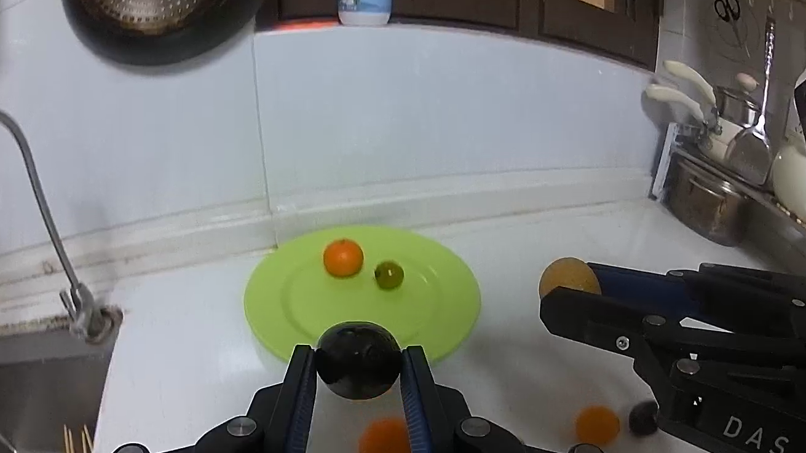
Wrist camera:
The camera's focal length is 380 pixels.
If the camera fired its flash, would the small green fruit located at (388,275) catch more of that light than the dark fruit located at (358,361)?
no

A robot reported the small green fruit located at (388,275) as the more distant object compared with the dark fruit located at (358,361). Was that report accurate?
yes

